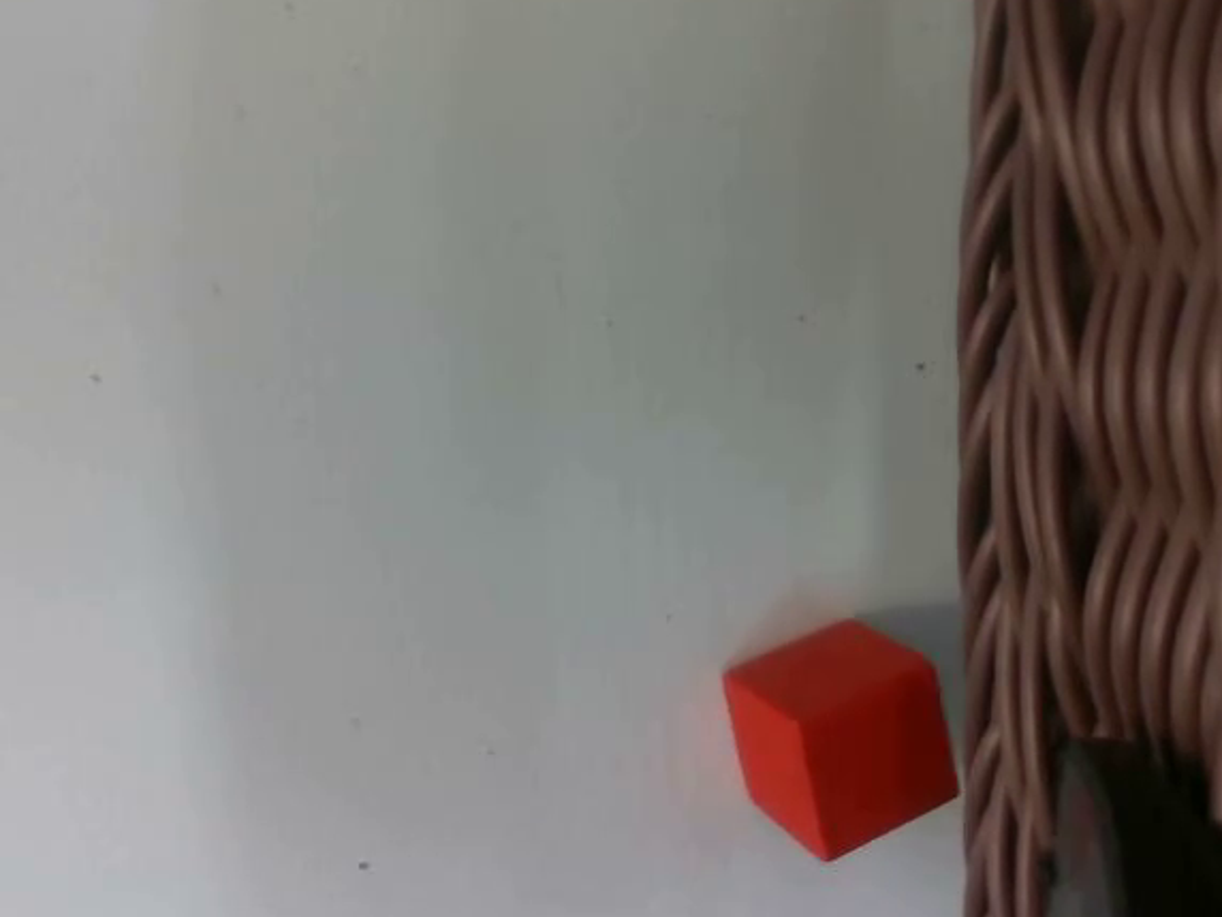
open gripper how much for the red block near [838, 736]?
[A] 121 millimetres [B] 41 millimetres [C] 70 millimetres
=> B
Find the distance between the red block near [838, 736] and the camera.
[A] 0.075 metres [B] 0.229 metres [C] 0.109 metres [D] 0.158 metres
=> B
